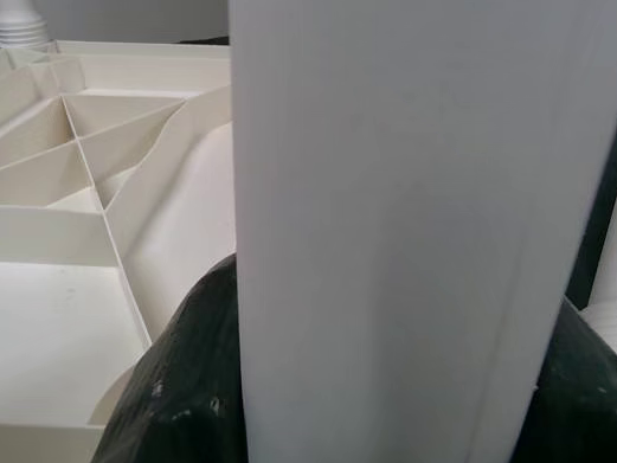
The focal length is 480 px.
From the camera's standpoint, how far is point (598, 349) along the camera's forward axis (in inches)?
2.33

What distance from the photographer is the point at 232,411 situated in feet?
0.19

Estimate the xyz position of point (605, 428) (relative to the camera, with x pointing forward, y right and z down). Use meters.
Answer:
(0.054, 0.034, 0.022)

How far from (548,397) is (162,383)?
4.6 centimetres

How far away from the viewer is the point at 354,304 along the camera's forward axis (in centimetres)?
5.3

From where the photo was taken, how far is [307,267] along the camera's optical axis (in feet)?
0.17

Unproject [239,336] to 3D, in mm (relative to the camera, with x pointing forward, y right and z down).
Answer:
(60, -9, 13)

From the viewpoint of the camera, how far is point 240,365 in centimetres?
5.9

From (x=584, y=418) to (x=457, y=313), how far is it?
2.0 centimetres

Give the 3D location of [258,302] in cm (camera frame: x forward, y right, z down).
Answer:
(5.6, -0.6, 0.8)

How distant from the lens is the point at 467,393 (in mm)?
55

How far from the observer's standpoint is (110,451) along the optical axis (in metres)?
0.06

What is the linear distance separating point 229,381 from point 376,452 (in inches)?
0.77

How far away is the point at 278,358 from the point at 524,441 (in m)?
0.03

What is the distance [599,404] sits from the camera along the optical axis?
55 mm

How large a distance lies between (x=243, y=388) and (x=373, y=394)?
0.053 ft

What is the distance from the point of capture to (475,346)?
0.176ft
